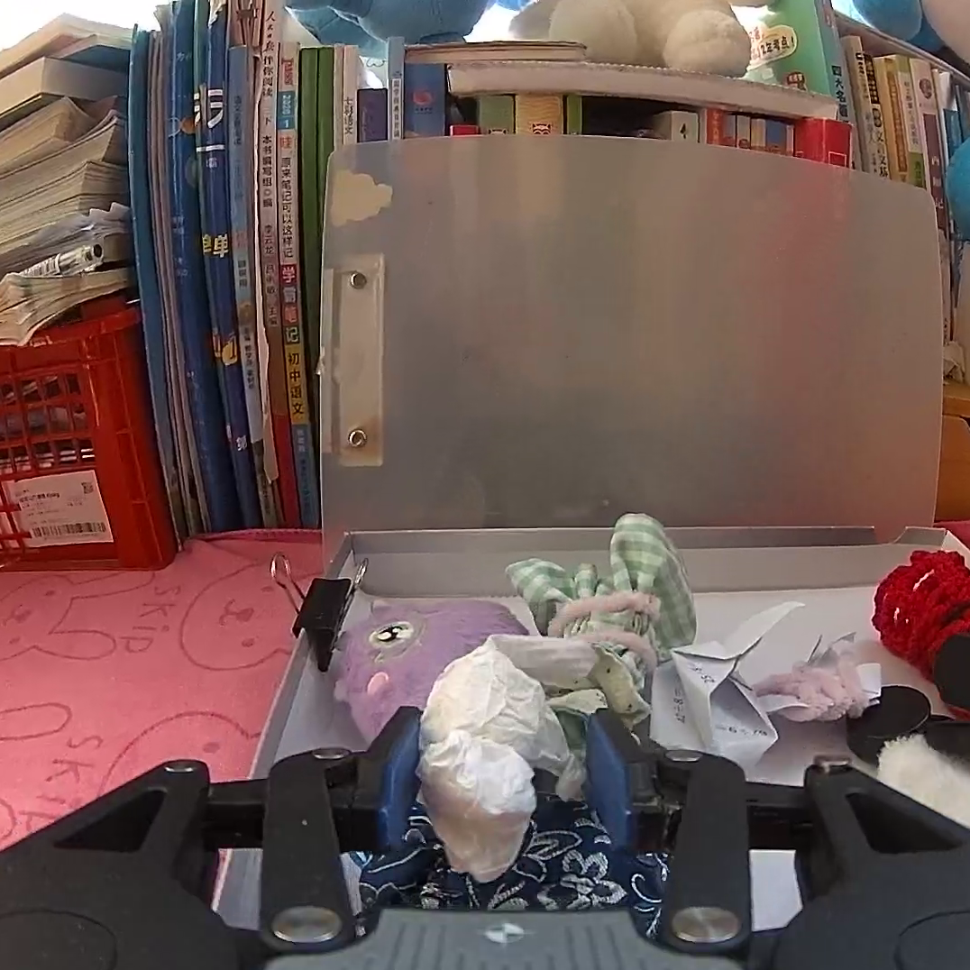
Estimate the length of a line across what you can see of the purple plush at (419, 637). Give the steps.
True span ≈ 5.9 cm
Edges: (336, 698), (474, 599)
Apparent span = sqrt((474 - 336)^2 + (698 - 599)^2) = 170 px
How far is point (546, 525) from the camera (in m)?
0.316
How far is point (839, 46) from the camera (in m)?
0.270
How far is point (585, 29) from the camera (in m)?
0.280
